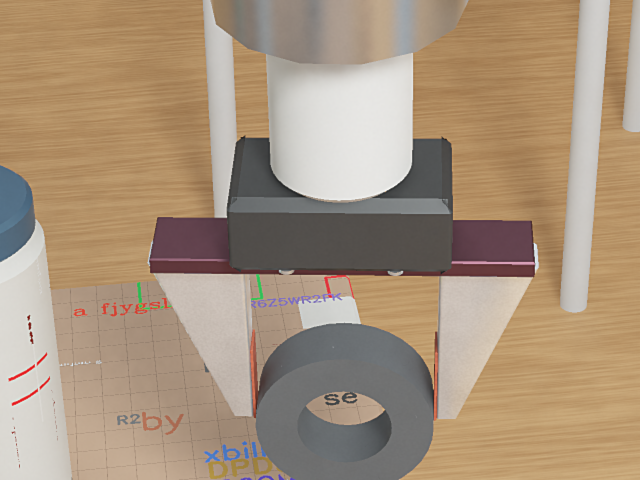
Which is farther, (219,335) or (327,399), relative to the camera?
(327,399)

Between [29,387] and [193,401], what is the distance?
12.4 cm

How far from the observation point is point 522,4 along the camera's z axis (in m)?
2.563

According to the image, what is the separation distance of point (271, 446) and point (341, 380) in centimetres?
3.9

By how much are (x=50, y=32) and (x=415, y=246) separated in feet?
6.524

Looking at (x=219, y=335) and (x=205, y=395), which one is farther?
(x=205, y=395)

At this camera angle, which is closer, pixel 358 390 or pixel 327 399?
pixel 358 390

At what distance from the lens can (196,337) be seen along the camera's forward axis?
0.629 meters

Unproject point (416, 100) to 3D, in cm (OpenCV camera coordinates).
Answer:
(11.9, -17.2, 235.3)

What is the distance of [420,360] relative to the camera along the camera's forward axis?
64.8 cm

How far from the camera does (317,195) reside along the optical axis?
575mm

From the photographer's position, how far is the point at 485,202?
7.082 feet

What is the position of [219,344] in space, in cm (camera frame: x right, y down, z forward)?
(-3.3, 3.4, 63.0)

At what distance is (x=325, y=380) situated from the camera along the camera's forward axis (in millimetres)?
633

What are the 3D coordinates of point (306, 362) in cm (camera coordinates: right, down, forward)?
(-0.4, 4.0, 63.1)

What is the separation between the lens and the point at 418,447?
2.131ft

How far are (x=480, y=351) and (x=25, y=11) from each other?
79.63 inches

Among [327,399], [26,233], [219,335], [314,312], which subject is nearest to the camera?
[219,335]

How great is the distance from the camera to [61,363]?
83.5 centimetres

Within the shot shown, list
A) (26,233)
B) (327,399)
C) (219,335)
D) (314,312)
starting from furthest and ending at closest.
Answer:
(314,312)
(327,399)
(26,233)
(219,335)

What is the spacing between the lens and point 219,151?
200.6 centimetres

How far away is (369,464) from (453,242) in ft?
0.306

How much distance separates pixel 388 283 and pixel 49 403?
4.354 feet
